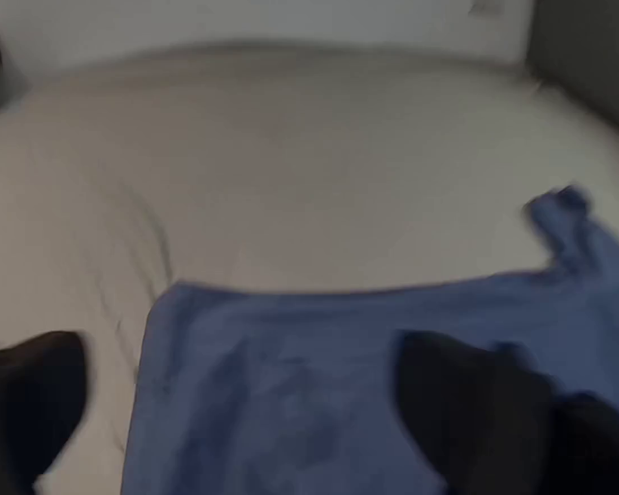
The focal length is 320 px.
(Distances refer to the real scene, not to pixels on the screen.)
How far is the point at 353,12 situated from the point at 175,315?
112.3 centimetres

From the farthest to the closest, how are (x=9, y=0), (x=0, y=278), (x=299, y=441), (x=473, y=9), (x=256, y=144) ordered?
1. (x=473, y=9)
2. (x=9, y=0)
3. (x=256, y=144)
4. (x=0, y=278)
5. (x=299, y=441)

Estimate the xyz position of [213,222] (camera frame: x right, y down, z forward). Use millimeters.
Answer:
(-101, -26, 326)

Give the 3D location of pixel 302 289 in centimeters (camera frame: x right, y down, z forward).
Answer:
(-0.6, 3.7, 28.5)

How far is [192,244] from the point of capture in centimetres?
30.4

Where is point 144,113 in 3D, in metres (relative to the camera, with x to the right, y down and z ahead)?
(-0.288, -0.235, 0.478)

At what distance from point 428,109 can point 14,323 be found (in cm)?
71.2

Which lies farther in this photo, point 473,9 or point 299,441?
point 473,9

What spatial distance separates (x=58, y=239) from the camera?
0.913 feet

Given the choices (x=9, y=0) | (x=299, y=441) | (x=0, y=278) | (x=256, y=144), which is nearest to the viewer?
(x=299, y=441)

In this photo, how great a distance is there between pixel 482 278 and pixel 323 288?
0.167 metres

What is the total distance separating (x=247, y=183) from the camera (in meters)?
0.374

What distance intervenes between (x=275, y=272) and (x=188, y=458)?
0.568ft

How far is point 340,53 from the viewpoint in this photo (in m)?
0.776

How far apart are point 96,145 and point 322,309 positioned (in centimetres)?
41.6

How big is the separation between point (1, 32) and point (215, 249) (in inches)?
52.80

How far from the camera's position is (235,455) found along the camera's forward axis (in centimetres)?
18.6

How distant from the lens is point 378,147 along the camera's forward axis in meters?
0.455

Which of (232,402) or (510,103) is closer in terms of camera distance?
(232,402)

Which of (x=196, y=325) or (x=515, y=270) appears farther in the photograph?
(x=515, y=270)

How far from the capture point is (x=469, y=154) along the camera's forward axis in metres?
0.471

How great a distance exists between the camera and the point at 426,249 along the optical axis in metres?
0.332

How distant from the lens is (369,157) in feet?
1.427
